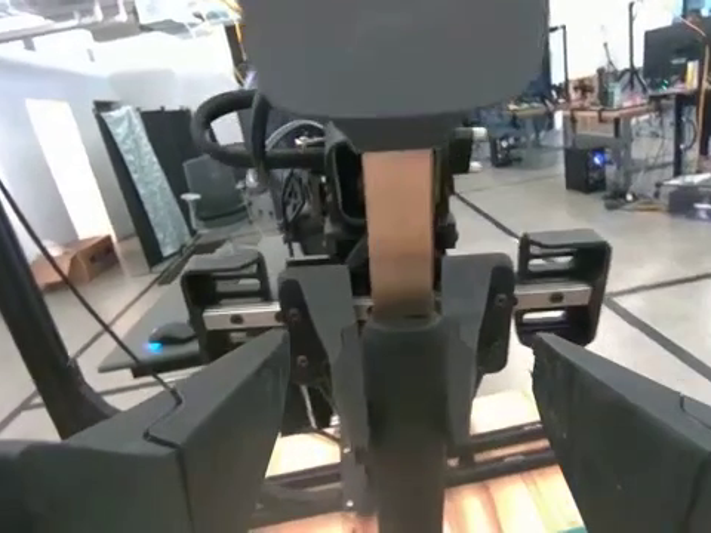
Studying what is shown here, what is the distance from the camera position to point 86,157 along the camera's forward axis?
18.000 ft

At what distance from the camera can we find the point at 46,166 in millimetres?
5372

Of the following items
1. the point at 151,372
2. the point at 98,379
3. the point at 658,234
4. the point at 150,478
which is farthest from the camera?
the point at 658,234

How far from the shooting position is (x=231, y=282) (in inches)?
8.59

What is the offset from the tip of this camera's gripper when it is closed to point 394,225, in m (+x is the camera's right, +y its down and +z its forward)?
(-0.003, -0.031, 0.026)

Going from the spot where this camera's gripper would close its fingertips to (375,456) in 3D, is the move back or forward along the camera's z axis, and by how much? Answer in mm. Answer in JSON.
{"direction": "forward", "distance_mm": 43}

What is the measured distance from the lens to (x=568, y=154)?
201.79 inches

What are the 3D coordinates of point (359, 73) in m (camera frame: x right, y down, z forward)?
(0.001, -0.038, 0.094)

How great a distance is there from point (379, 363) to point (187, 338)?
1067 millimetres

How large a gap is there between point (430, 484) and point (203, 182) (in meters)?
4.96

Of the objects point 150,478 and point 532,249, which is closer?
point 150,478

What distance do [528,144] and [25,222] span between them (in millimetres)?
6704

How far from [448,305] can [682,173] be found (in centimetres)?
518.2

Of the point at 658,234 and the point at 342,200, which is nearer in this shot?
the point at 342,200

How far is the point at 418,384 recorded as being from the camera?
0.14m

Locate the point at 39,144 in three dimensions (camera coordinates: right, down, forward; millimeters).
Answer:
(-3415, -1322, 5260)

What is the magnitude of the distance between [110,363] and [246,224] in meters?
3.97

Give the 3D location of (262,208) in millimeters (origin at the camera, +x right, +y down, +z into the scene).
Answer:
(-944, -599, 4956)

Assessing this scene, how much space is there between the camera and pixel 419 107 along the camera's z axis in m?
0.10

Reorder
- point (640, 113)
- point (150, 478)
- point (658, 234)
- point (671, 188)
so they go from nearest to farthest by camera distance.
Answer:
point (150, 478) < point (658, 234) < point (671, 188) < point (640, 113)

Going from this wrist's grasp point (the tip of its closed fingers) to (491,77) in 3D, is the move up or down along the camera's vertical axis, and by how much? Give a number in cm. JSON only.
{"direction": "up", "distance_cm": 5.6}

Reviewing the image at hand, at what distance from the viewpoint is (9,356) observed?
3788 mm

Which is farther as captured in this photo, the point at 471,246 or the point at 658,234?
the point at 471,246

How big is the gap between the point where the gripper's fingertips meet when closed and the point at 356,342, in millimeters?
62

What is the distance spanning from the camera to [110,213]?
18.728 ft

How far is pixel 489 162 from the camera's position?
686.2cm

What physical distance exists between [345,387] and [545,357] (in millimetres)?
78
